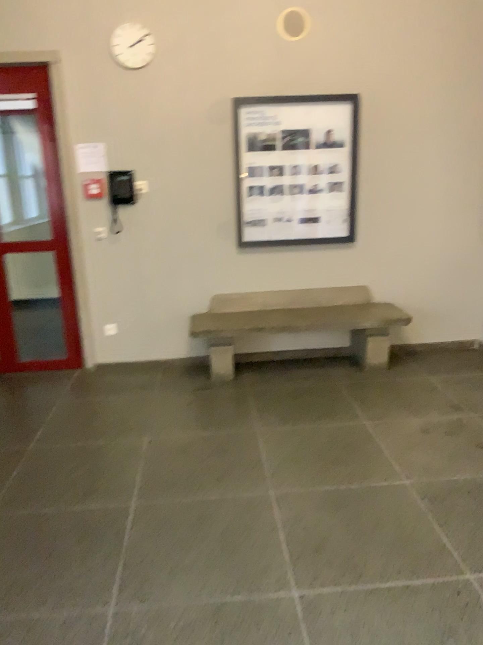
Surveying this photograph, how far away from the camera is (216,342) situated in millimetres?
4168

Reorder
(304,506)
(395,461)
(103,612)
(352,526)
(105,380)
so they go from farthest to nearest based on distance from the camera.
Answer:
(105,380) > (395,461) > (304,506) > (352,526) > (103,612)

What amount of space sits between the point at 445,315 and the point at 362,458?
2154mm

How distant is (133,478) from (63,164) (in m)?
2.52

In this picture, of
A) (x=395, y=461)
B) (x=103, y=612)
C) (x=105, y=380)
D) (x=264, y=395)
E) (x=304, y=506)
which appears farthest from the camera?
(x=105, y=380)

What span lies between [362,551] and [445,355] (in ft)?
8.68

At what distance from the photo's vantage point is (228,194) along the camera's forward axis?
4270mm

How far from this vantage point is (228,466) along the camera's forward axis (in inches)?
117

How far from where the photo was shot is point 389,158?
430cm

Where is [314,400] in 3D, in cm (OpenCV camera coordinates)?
(52, 60, 380)

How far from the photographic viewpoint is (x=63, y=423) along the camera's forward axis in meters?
3.58

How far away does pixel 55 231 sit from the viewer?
14.0ft

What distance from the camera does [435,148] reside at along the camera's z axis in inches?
169

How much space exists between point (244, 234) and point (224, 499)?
230 cm

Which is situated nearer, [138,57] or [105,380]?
[138,57]

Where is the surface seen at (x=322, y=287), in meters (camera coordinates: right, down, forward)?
(0.69, -0.24, 4.53)

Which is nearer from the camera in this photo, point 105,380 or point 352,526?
point 352,526

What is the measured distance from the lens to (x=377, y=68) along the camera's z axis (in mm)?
4117

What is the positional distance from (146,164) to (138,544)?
2.85 meters

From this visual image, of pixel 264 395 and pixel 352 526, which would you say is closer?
pixel 352 526

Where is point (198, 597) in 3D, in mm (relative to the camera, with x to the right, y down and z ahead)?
(-159, 1069, 2039)

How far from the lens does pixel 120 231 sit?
4277 millimetres

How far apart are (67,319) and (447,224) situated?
3.24 m
